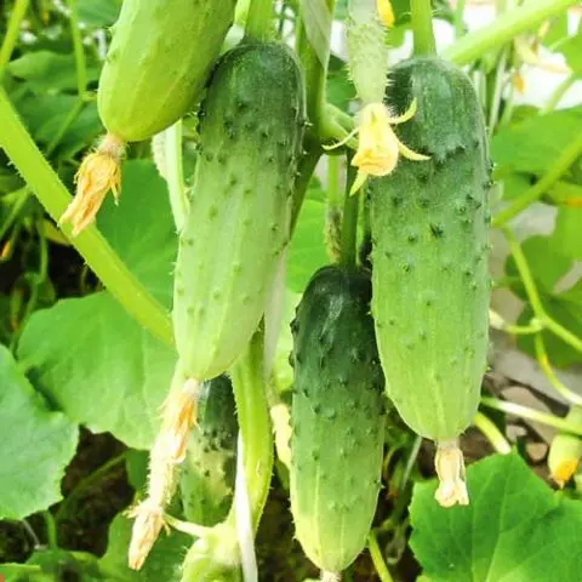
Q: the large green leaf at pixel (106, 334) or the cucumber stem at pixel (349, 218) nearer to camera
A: the cucumber stem
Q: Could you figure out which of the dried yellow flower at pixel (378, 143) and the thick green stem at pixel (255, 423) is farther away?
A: the thick green stem
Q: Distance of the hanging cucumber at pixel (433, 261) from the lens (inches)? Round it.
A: ~16 inches
